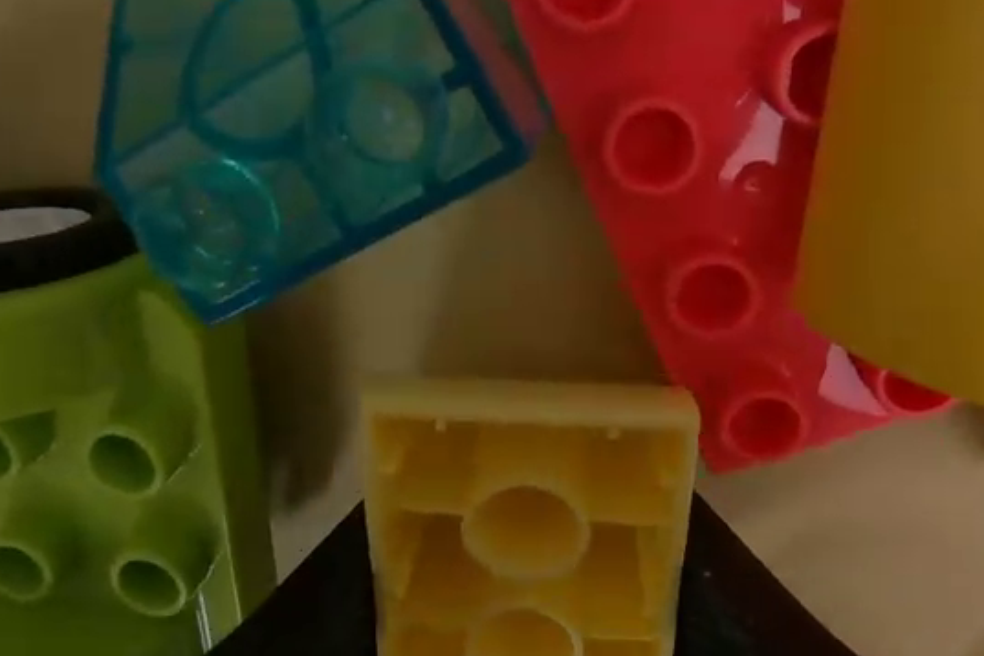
Reading the image from its left edge, does the arched yellow block @ (950, 240) come later than the translucent teal block @ (314, 85)?
[1] yes [2] no
1
To move the view from the translucent teal block @ (314, 85) over to the arched yellow block @ (950, 240), should the camera pan left or right?
[1] left [2] right
2
